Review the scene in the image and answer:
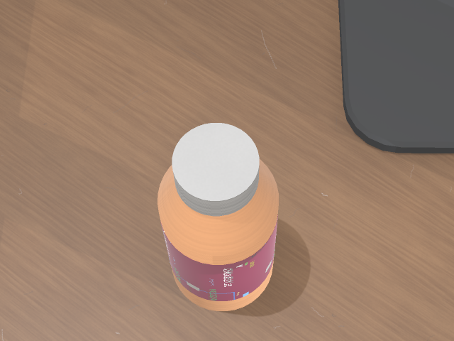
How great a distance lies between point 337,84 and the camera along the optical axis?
0.421 meters

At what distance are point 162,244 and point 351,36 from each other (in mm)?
140

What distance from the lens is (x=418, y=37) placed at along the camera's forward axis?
421 mm

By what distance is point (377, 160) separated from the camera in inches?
15.85

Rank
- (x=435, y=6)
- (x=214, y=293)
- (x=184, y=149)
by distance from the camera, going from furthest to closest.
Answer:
1. (x=435, y=6)
2. (x=214, y=293)
3. (x=184, y=149)

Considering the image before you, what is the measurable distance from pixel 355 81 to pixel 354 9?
0.042 m

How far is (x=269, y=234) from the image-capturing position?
0.319 meters

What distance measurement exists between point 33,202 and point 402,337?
0.585 ft

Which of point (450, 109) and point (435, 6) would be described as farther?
point (435, 6)

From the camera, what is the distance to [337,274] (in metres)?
0.378

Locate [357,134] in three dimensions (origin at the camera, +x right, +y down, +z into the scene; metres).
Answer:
(0.063, -0.017, 0.405)

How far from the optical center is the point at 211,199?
0.284 meters

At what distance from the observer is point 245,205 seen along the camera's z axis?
29.8cm

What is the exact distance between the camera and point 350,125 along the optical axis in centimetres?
40.8

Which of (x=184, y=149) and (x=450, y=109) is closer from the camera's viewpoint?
(x=184, y=149)

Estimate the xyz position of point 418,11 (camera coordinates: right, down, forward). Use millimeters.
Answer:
(96, -80, 428)

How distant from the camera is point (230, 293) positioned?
35.0 centimetres

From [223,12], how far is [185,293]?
15.4 cm

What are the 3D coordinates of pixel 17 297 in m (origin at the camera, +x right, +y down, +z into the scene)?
(-0.093, 0.056, 0.376)

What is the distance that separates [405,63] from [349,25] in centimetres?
3.5

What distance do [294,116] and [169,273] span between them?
9.9 centimetres

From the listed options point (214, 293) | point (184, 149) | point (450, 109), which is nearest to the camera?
point (184, 149)

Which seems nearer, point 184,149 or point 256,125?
point 184,149
